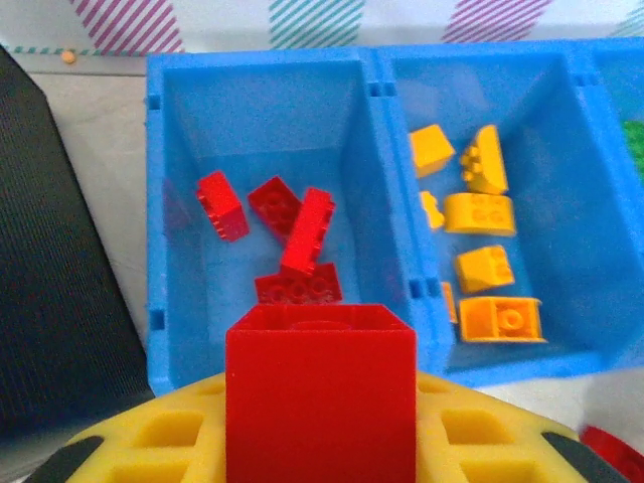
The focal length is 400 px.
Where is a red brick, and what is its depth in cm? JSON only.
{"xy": [320, 387], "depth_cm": 6.0}
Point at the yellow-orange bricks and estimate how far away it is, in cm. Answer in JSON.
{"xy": [481, 216], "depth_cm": 34.2}
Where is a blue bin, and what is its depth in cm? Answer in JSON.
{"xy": [392, 201], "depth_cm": 23.9}
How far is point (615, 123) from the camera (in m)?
0.272
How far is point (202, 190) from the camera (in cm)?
28.0
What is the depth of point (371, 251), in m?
0.290
